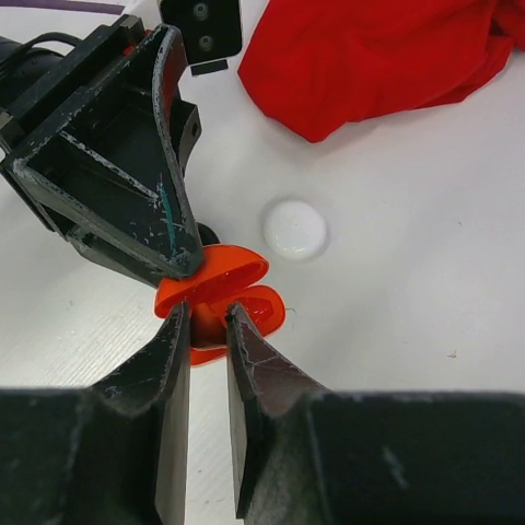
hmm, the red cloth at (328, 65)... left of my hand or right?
right
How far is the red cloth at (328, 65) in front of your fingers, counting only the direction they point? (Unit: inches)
10.5 inches
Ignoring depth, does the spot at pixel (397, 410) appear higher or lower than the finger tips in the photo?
lower
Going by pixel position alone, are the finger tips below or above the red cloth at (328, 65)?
below
